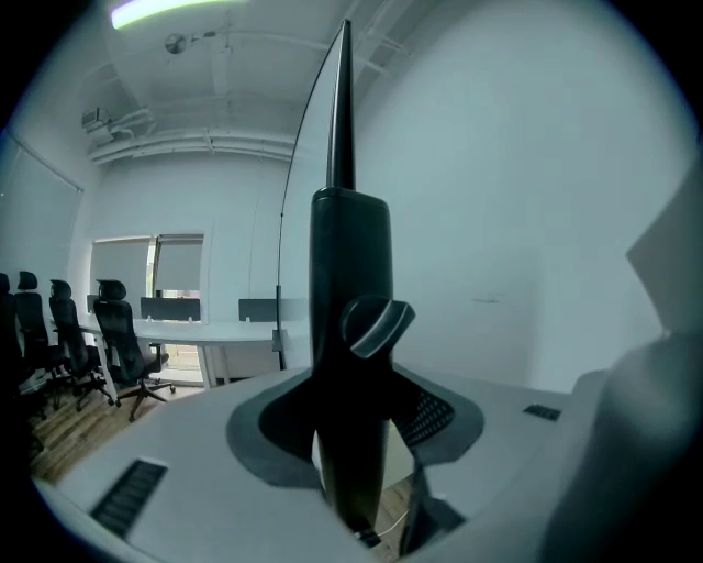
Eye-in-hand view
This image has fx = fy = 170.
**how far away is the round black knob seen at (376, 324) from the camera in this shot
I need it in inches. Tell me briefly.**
Around 2.8 inches.

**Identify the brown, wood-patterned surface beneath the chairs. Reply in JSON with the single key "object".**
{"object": "floor"}

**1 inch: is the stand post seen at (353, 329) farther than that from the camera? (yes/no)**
Yes

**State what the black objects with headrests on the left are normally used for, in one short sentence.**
They are normally used for sitting on at a desk.

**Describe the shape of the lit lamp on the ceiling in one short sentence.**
It is a long, straight, narrow bar.

